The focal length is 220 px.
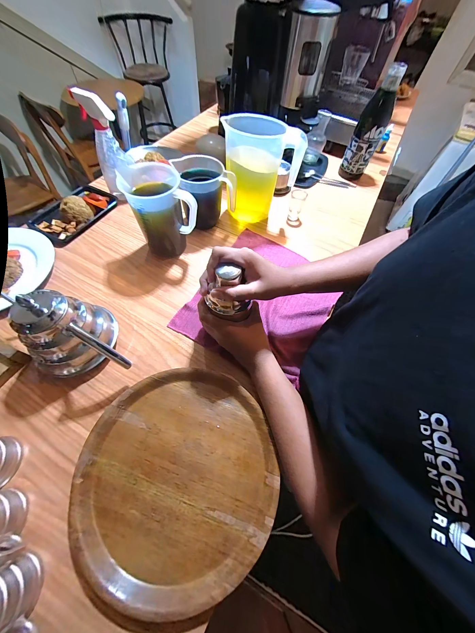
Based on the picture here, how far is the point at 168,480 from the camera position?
0.33 meters

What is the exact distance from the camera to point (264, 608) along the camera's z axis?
0.84 m

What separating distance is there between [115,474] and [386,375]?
38.8 centimetres

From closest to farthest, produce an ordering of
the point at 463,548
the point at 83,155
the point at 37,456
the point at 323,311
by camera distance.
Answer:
the point at 463,548 → the point at 37,456 → the point at 323,311 → the point at 83,155

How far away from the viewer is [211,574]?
0.941ft

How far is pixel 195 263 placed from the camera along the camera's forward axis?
1.808ft

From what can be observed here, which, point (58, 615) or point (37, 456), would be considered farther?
point (37, 456)

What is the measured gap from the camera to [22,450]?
348 mm

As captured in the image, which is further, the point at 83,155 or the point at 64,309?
the point at 83,155

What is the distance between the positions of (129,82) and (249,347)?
2.71 m

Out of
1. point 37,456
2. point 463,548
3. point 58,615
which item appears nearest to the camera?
point 463,548

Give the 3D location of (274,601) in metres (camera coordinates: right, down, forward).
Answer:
(0.150, 1.158, 0.905)

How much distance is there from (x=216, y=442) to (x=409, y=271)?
348 millimetres

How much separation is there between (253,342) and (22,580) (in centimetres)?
40.3

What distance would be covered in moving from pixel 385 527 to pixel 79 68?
288.8 centimetres

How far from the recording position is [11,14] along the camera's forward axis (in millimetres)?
1345

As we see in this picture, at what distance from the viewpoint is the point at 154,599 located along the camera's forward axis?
10.54 inches

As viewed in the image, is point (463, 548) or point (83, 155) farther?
point (83, 155)

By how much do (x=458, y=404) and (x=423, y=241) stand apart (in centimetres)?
15.8

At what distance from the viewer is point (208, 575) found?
0.939ft

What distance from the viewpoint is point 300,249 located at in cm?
60.6

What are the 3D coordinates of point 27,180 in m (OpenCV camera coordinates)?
(-1.469, -0.949, 1.555)

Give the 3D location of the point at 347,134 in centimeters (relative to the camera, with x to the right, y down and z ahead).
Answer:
(38.1, -63.0, 77.1)
